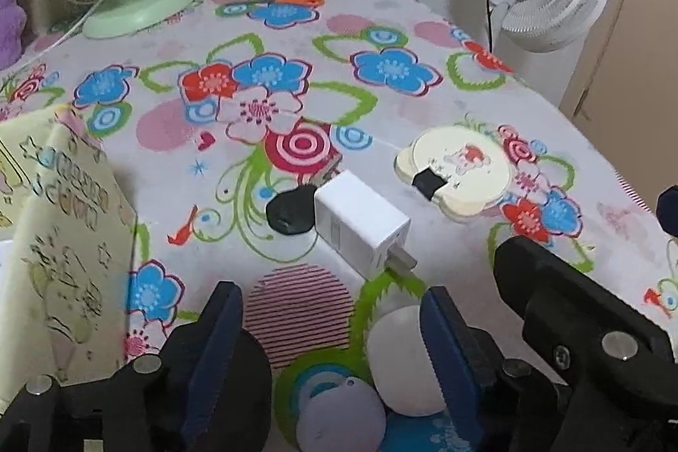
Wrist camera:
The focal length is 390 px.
**Question:** For the yellow patterned box at column 33, row 180 and the white charger plug at column 367, row 232, which is farther from the camera?
**Answer:** the white charger plug

